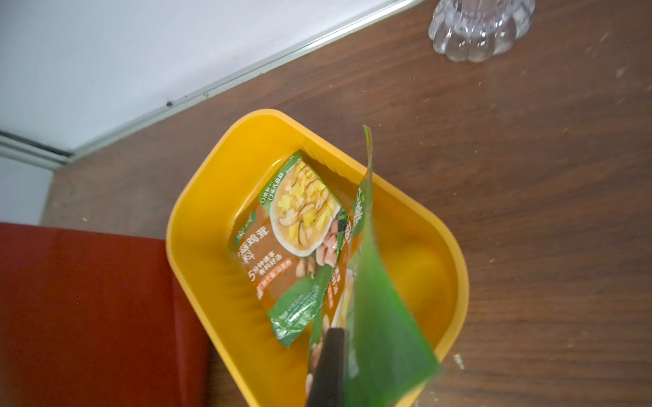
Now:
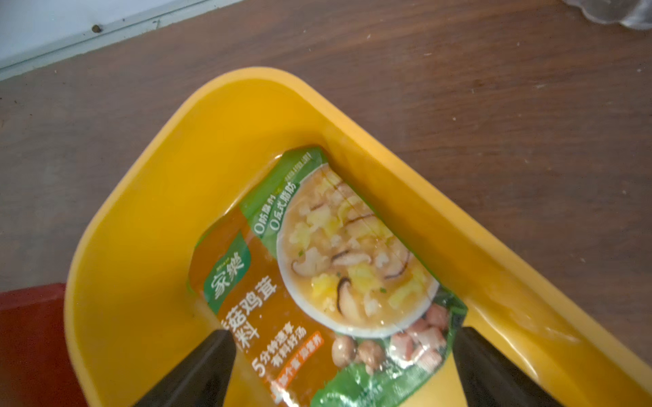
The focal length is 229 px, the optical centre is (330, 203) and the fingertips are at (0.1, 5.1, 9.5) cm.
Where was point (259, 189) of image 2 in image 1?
[266, 179]
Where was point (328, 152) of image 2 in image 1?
[305, 153]
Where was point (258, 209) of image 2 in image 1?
[263, 190]
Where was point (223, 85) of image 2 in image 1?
[244, 121]
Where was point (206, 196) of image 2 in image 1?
[236, 188]
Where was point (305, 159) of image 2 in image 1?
[290, 158]
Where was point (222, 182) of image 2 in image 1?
[245, 179]
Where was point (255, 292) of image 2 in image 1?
[255, 234]
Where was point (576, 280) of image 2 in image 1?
[451, 206]
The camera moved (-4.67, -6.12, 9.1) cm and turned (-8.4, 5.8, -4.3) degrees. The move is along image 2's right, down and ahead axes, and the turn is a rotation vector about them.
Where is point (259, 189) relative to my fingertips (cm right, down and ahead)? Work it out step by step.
Match in image 1: (266, 179)
Lens distortion: small
Corrected for the turn = (266, 179) rotated by (8.4, -5.8, 4.3) degrees = (241, 137)
Parallax in y = 137 - 189 = -52 px
Pixels from centre = 137 - 203 = -66 px
Depth = (focal length * move down - pixels from centre * move ahead) / parallax = (229 * (-6.12) - (-66) * 9.1) / (-52) = (-1401.48 - (-600.6)) / (-52) = -800.88 / (-52) = 15.4 cm
Right of the camera = (x - centre x) * depth / focal length = (259 - 330) * 15.4 / 229 = -4.8 cm
Down from the camera = (y - centre y) * depth / focal length = (189 - 203) * 15.4 / 229 = -0.9 cm
From the fingertips = (right, down, depth) - fingertips = (-4.8, -0.9, 15.4) - (0.1, 5.1, 9.5) = (-4.9, -6.0, 5.9) cm
Would the fingertips close on that exact spot? no
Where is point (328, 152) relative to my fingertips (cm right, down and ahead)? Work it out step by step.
Match in image 1: (305, 153)
Lens distortion: small
Corrected for the turn = (305, 153) rotated by (8.4, -5.8, 4.3) degrees = (285, 112)
Parallax in x = 285 - 328 = -43 px
Pixels from centre = 285 - 330 = -45 px
Depth = (focal length * move right - pixels from centre * move ahead) / parallax = (229 * (-4.67) - (-45) * 9.1) / (-43) = (-1069.43 - (-409.5)) / (-43) = -659.93 / (-43) = 15.3 cm
Right of the camera ~ -0.2 cm
Down from the camera ~ -3.2 cm
From the fingertips = (right, down, depth) - fingertips = (-0.2, -3.2, 15.3) - (0.1, 5.1, 9.5) = (-0.3, -8.3, 5.8) cm
Would the fingertips close on that exact spot? no
